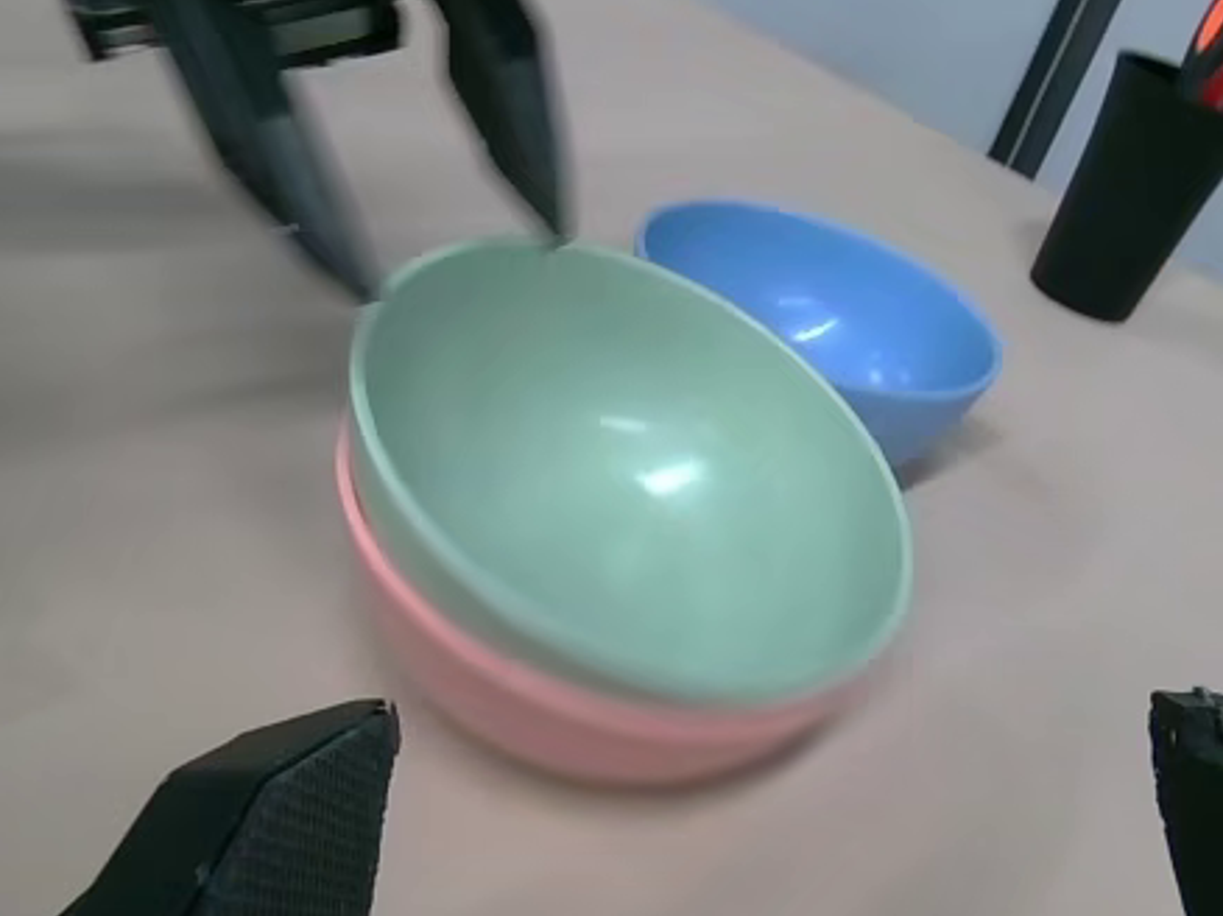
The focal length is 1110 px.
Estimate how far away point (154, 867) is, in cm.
6.7
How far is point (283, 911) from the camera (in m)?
0.076
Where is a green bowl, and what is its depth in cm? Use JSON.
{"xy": [612, 476], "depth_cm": 31.0}
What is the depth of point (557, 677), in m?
0.216
